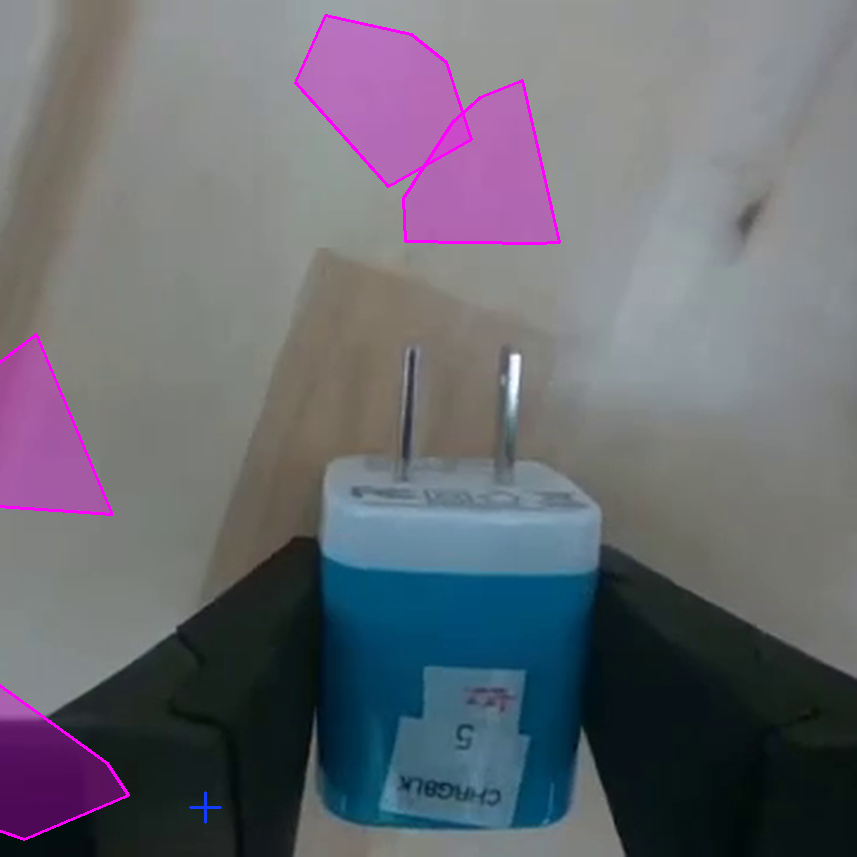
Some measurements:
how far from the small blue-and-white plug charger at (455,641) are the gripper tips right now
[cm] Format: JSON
{"estimate_cm": 2.5}
